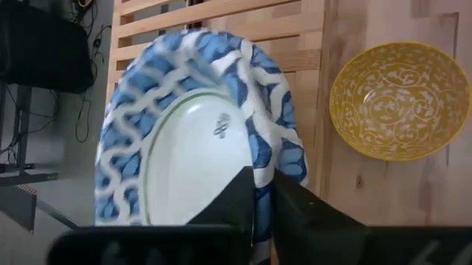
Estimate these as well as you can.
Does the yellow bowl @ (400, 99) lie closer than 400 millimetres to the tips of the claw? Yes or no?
Yes
